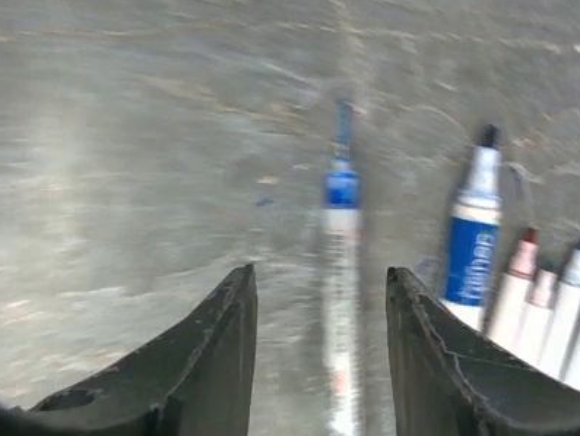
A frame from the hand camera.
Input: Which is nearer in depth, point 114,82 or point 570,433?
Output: Point 570,433.
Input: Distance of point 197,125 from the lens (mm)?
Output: 205 millimetres.
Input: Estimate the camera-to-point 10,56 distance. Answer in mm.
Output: 200 millimetres.
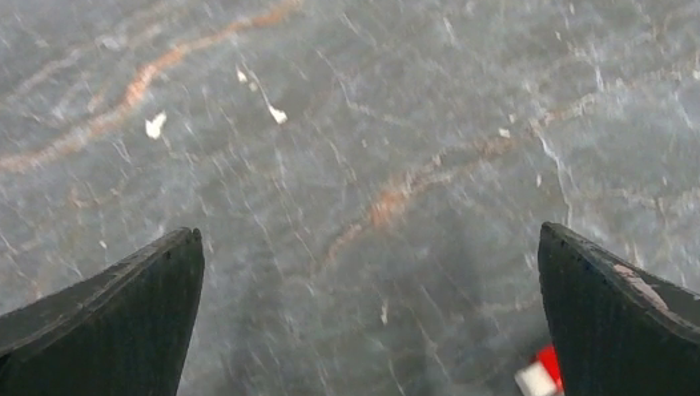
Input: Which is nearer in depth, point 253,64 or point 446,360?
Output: Point 446,360.
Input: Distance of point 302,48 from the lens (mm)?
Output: 232 millimetres.
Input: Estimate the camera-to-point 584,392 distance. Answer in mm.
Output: 118 millimetres.
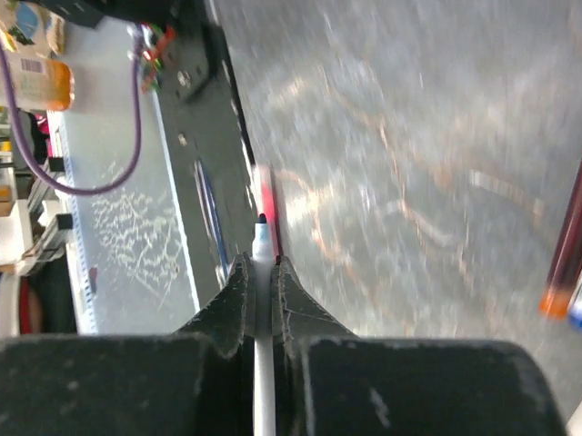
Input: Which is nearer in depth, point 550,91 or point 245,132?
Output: Point 550,91.
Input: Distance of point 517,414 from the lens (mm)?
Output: 32 millimetres.
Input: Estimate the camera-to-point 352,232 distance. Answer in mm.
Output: 239 millimetres.
